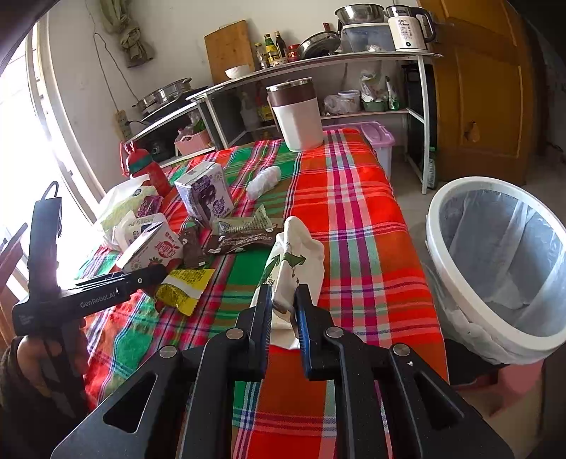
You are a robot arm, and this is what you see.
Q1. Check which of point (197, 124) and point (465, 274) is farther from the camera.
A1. Point (197, 124), it's more distant.

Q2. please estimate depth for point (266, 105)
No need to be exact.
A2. Its depth is about 43 inches.

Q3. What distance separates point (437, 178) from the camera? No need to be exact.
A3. Depth: 36 inches.

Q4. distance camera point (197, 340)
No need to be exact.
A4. 6 inches, roughly.

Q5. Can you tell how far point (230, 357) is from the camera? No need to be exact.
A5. 3 inches from the camera.

